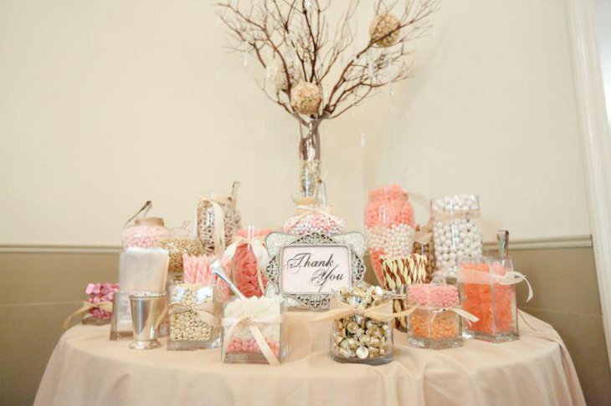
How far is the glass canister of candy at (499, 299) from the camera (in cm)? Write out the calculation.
Endpoints: (495, 258), (495, 342)
Real size ≈ 20.1 cm
Size in the image = 342 - 258 = 84 px
Focal length ≈ 390 px
Depth = focal length * real size / size in the image = 390 * 20.1 / 84 = 93.3 cm
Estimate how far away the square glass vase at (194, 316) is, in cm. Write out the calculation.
Endpoints: (193, 283), (193, 350)
Real size ≈ 14.3 cm
Size in the image = 350 - 283 = 67 px
Depth = focal length * real size / size in the image = 390 * 14.3 / 67 = 83.2 cm
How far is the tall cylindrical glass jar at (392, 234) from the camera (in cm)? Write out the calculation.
Endpoints: (368, 200), (382, 281)
Real size ≈ 25.7 cm
Size in the image = sqrt((382 - 368)^2 + (281 - 200)^2) = 82 px
Depth = focal length * real size / size in the image = 390 * 25.7 / 82 = 122.2 cm
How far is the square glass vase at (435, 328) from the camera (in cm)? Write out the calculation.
Endpoints: (407, 330), (462, 330)
Real size ≈ 11.6 cm
Size in the image = 462 - 407 = 55 px
Depth = focal length * real size / size in the image = 390 * 11.6 / 55 = 82.3 cm
